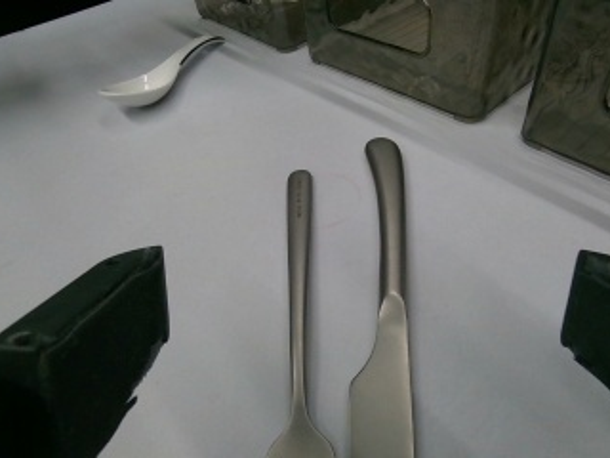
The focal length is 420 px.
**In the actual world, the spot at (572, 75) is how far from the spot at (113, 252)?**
about 0.23m

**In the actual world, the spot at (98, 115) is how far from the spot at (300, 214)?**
about 0.20m

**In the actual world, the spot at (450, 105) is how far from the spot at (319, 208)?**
about 0.10m

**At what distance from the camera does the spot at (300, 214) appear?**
about 0.20m

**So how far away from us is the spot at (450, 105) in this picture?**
about 0.24m

